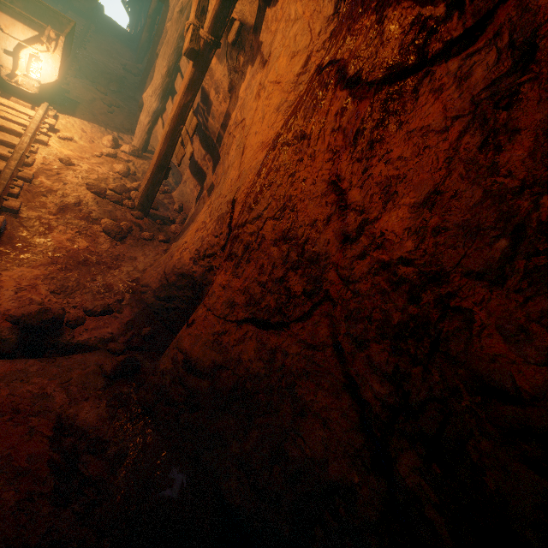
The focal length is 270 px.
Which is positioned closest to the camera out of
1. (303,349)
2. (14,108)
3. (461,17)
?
(461,17)

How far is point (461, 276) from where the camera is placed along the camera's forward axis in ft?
3.90

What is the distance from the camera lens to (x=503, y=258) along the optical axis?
1.06 m

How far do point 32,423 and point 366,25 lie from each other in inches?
147

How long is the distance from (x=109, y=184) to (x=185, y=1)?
3.68 m

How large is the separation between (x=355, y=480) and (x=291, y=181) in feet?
6.94

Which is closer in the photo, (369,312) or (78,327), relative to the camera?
(369,312)

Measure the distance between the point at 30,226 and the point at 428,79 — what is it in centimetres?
473

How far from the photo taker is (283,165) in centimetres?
233

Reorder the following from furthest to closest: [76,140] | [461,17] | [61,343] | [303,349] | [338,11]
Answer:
1. [76,140]
2. [61,343]
3. [338,11]
4. [303,349]
5. [461,17]

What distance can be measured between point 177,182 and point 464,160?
652cm

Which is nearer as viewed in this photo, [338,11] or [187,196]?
[338,11]

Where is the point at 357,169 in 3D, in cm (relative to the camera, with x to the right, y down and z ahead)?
(53, -67, 174)

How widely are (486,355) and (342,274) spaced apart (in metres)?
0.86

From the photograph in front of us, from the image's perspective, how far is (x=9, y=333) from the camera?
2.76 meters

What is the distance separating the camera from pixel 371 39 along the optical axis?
5.57ft

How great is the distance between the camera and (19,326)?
272 cm

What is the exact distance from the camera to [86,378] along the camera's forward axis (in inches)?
103

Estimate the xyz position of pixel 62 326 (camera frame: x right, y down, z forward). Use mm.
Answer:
(-2328, 578, 3010)

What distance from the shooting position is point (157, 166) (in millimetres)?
4512

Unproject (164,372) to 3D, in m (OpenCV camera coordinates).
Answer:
(-1.03, 0.93, 2.59)

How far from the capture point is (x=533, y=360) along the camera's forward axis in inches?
37.0

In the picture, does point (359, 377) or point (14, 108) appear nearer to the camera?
point (359, 377)
